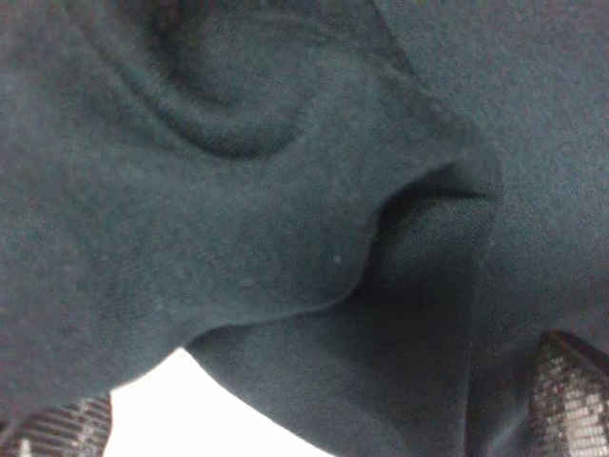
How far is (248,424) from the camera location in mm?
147

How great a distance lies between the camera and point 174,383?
14.0 centimetres

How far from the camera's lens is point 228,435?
5.80 inches

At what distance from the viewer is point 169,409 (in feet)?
0.470

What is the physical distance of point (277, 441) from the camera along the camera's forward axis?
0.489ft

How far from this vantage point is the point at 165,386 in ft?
0.462
